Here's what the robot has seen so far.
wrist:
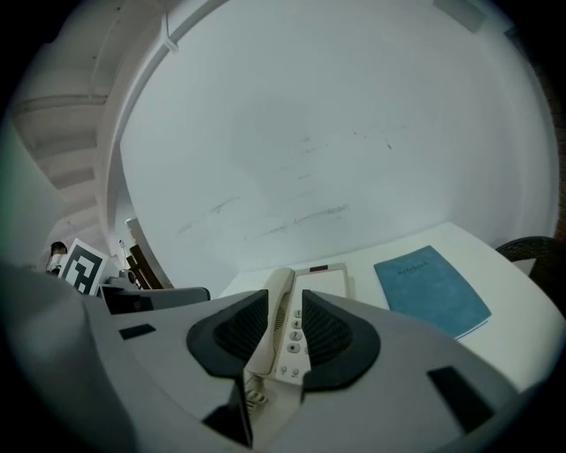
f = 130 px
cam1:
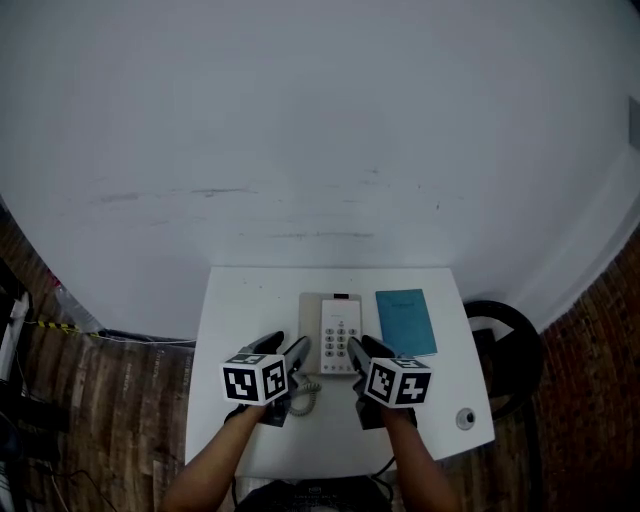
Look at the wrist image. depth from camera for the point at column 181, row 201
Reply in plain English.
The range from the camera to the point at column 181, row 201 is 54.1cm.
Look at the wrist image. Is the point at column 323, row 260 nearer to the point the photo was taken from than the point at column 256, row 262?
Yes.
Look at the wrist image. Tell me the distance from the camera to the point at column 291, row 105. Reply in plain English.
The distance between the camera and the point at column 291, row 105 comes out to 29.8cm.
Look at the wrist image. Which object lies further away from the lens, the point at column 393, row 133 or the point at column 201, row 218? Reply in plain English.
In terms of distance to the camera, between the point at column 393, row 133 and the point at column 201, row 218 the larger belongs to the point at column 201, row 218.
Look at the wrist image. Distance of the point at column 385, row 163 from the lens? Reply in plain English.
The point at column 385, row 163 appears at a camera distance of 28.2cm.
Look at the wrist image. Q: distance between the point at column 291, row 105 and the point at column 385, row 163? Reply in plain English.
From the point at column 291, row 105 to the point at column 385, row 163 it is 30.0cm.
